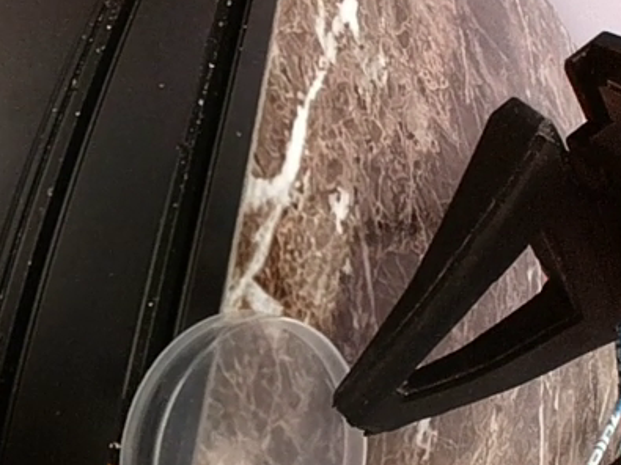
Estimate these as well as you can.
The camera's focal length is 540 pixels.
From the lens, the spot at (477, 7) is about 280 mm away.
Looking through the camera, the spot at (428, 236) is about 182 mm away.
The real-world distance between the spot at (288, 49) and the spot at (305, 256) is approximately 60 mm.
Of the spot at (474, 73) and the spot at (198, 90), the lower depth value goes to the spot at (198, 90).
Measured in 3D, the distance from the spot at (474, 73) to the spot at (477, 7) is 61 mm.
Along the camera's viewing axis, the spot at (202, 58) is 123 mm out.
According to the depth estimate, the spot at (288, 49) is 148 mm from the camera.
